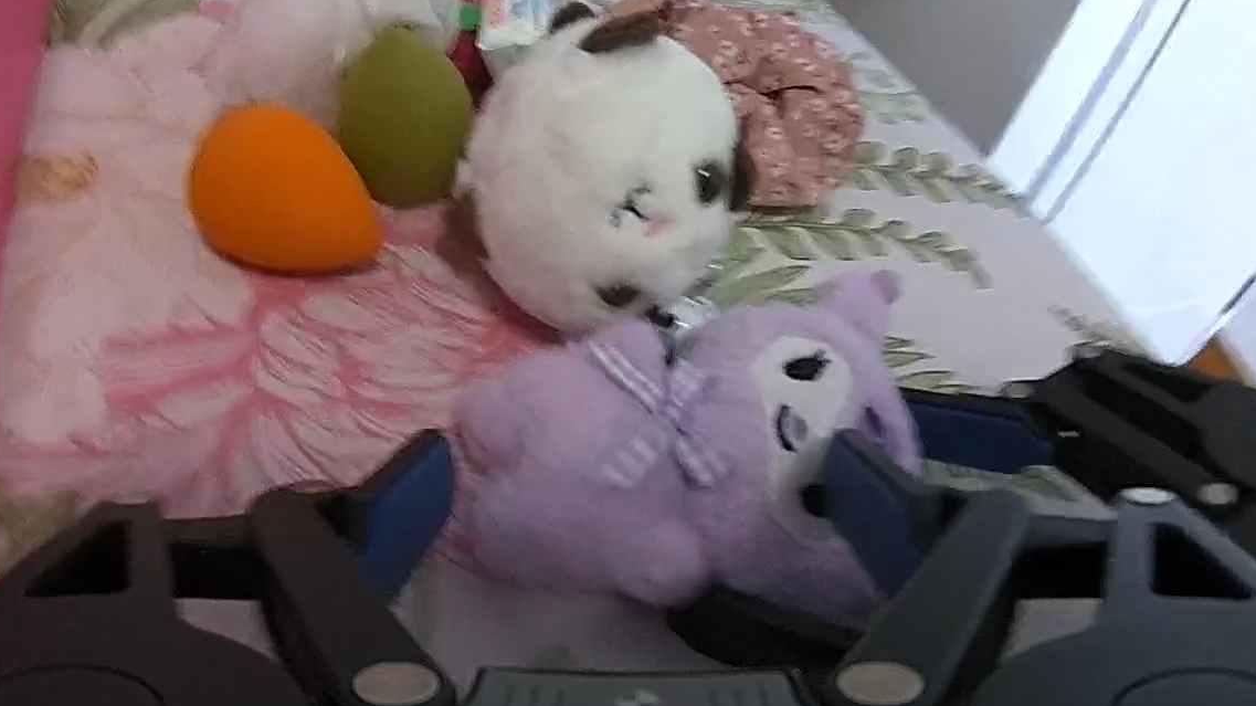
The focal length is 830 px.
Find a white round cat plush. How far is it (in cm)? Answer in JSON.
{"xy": [613, 191], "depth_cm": 17.9}
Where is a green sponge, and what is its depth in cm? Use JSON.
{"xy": [403, 119], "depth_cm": 21.7}
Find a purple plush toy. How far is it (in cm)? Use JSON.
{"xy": [690, 456], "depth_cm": 15.5}
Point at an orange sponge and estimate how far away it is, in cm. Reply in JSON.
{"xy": [282, 191], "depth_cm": 18.7}
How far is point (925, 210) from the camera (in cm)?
30.9
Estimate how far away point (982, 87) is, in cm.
69.7
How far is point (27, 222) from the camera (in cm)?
18.6
